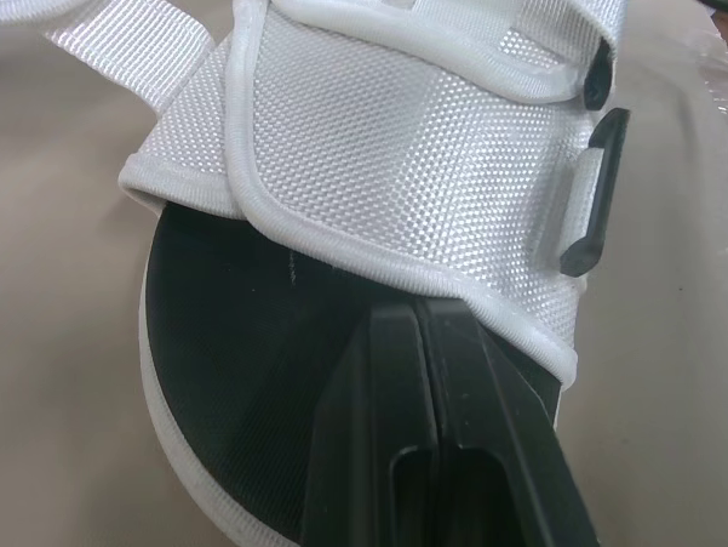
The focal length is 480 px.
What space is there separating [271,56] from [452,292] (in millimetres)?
73

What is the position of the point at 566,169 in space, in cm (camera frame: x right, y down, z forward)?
(4.8, -2.5, 11.2)

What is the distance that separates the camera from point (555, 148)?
0.113m

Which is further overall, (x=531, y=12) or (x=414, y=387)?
(x=531, y=12)

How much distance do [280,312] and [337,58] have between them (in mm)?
59

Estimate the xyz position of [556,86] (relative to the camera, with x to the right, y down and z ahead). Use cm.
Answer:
(4.6, -4.4, 11.2)

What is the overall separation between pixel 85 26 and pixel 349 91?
0.081m

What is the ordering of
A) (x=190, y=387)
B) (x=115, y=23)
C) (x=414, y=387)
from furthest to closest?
(x=115, y=23)
(x=190, y=387)
(x=414, y=387)

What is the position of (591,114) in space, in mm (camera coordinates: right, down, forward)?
(58, -40, 120)

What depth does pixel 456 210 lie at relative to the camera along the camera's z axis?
9.6 cm

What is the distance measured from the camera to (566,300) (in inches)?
4.26

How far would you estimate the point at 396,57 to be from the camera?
0.351ft

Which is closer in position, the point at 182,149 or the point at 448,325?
the point at 448,325

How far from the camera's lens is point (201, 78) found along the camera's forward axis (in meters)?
0.122

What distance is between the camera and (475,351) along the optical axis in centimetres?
6.8

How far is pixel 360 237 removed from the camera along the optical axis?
3.54 inches

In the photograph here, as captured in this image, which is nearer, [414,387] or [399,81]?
[414,387]

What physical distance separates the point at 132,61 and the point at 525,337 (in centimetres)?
12.7

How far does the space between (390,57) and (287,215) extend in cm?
4.5

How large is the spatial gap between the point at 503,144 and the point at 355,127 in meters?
0.033

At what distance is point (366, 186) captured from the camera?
0.095m

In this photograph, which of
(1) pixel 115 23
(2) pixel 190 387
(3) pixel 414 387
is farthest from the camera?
(1) pixel 115 23

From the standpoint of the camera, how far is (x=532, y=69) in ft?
0.359
